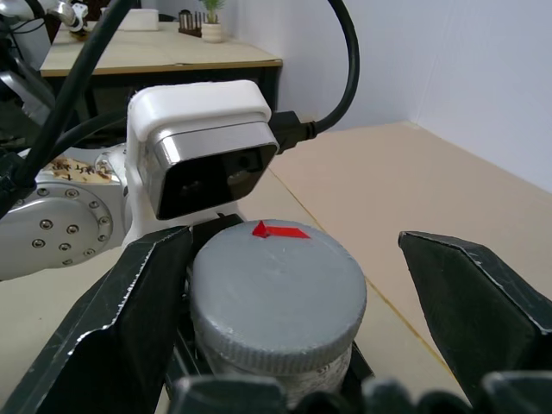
To pick up the grey ribbed lid near (276, 288), how wide is it across (cm)? No need to be exact. -> Width-wise, the grey ribbed lid near (276, 288) comes in at 4 centimetres.
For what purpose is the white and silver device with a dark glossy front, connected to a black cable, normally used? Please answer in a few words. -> Capturing images
What distance is the grey ribbed lid near (276, 288) from the camera at (cm)? No need to be exact. -> The z-distance from the camera to the grey ribbed lid near (276, 288) is 8 centimetres.
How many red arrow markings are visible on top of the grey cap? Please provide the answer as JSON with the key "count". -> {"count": 1}
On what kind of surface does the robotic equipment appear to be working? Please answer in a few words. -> A pale beige tabletop
